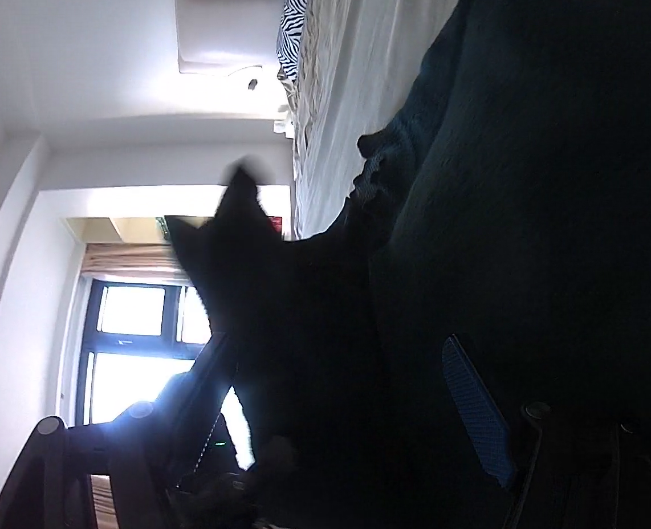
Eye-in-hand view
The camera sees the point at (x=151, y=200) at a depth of 238.6 centimetres.
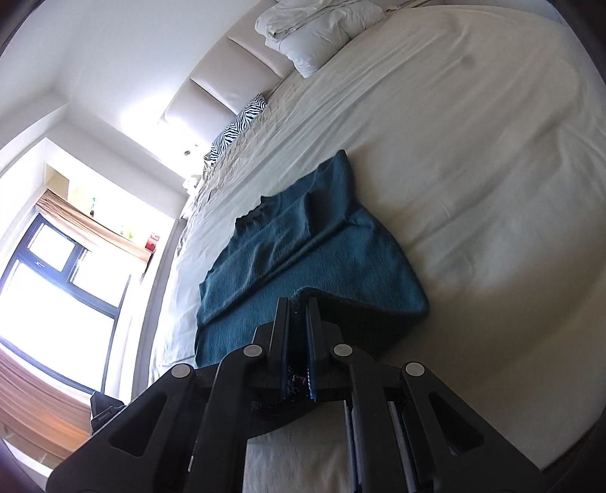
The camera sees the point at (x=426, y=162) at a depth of 28.0 centimetres.
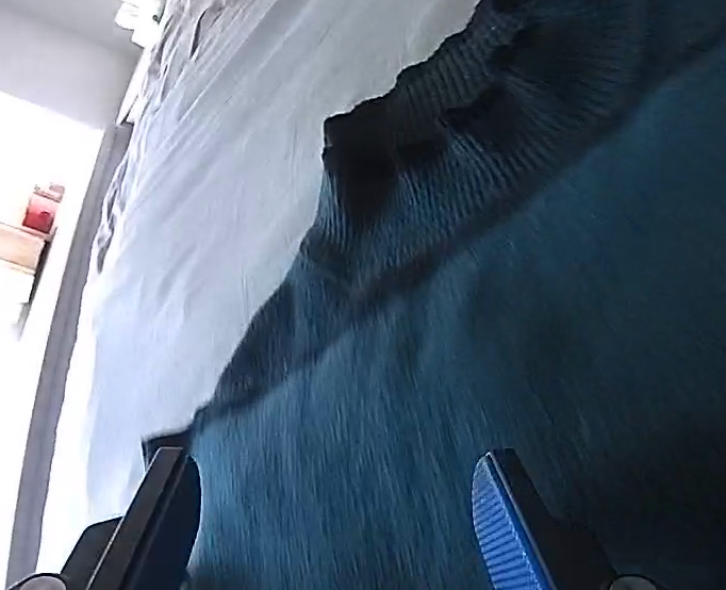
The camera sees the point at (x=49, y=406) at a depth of 156.0 centimetres.
